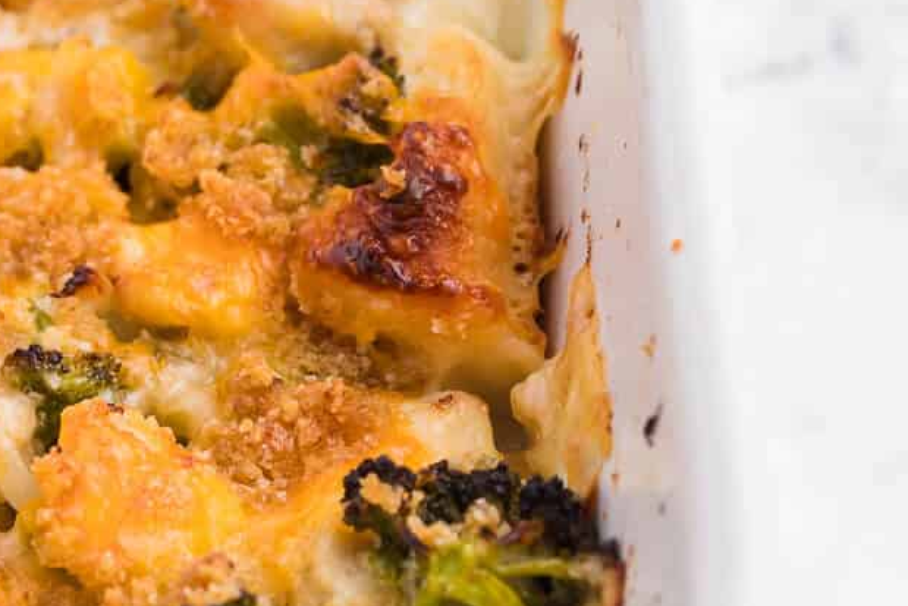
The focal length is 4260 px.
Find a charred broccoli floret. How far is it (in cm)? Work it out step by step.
Position in the image: (477, 542)
Edge pixels: (343, 502), (600, 580)
Apparent size = √((600 - 343)² + (580 - 502)²) = 269 px
Physical size ≈ 3.5 cm
Depth = focal length · physical size / apparent size = 4260 · 3.5 / 269 = 55.4 cm
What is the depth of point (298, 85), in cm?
61.7
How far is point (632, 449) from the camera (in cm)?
54.9
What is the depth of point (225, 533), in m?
0.56
